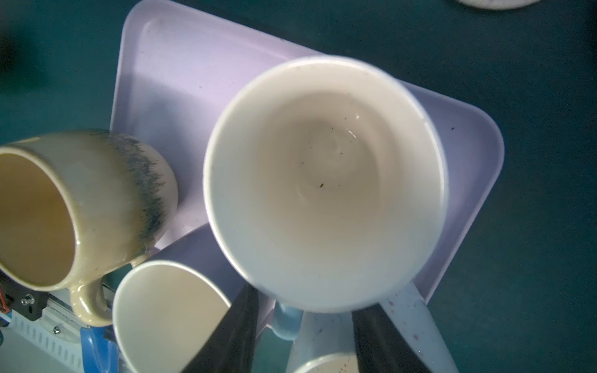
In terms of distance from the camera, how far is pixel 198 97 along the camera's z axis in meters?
0.185

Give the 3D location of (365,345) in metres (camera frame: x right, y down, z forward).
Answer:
(0.023, 0.058, 0.075)

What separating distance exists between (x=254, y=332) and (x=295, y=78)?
9.0 centimetres

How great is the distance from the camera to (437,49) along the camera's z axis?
14.8 cm

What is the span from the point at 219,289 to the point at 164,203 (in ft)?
0.304

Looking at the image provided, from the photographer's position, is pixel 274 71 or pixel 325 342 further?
pixel 325 342

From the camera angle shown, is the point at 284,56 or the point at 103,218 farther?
the point at 284,56

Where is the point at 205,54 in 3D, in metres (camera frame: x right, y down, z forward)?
(-0.080, -0.093, 0.177)

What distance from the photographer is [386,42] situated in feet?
0.502

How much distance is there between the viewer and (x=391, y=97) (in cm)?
6.4

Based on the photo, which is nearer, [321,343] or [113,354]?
[321,343]

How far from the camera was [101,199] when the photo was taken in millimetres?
124

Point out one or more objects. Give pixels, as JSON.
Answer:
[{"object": "light blue mug", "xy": [322, 180]}]

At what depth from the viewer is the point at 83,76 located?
0.208m

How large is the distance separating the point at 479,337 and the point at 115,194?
288mm

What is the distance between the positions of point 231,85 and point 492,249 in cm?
24.0

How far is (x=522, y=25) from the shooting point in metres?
0.137

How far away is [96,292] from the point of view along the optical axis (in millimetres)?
148
